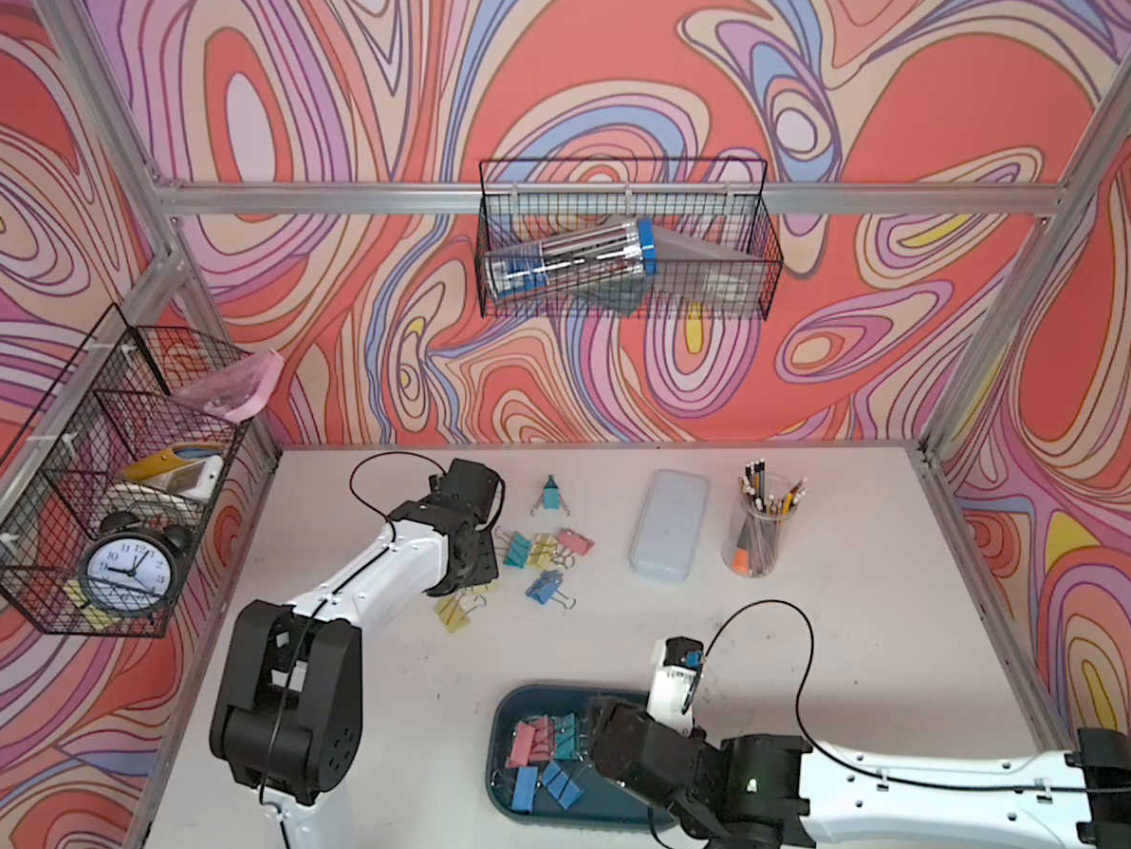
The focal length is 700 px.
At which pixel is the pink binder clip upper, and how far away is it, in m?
(579, 545), 1.079 m
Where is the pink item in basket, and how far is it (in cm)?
(236, 390), 78.6 cm
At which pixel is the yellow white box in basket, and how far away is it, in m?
(194, 472), 0.748 m
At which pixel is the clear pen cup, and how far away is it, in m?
(763, 505), 0.933 m
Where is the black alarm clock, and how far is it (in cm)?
(129, 571), 68.6 cm
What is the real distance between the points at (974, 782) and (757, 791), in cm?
14.8
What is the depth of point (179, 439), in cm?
81.2
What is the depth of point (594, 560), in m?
1.07
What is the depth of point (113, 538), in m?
0.68
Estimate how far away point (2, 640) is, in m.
0.69
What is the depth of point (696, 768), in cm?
56.4
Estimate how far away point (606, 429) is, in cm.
124.9
